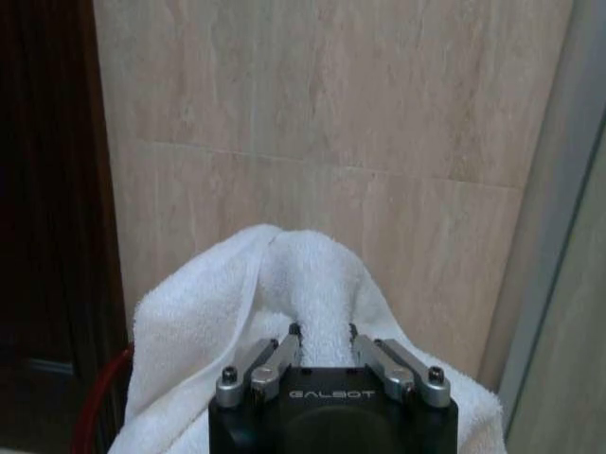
The surface at column 102, row 256 is further than the surface at column 269, row 316 by how much?
A. 27.0 cm
B. 49.8 cm
A
Guess how far the surface at column 522, row 374 is from the lens.
A. 46.6 cm
B. 8.0 cm
C. 25.9 cm
D. 14.4 cm
A
What's the distance from my viewpoint to the surface at column 475, row 19?
A. 10.7 cm
B. 20.1 cm
C. 37.5 cm
C
Tell me how far it is between the surface at column 522, row 374 and the surface at column 475, row 19.
A. 62.6 cm
B. 99.5 cm
C. 158.3 cm
D. 39.3 cm
D
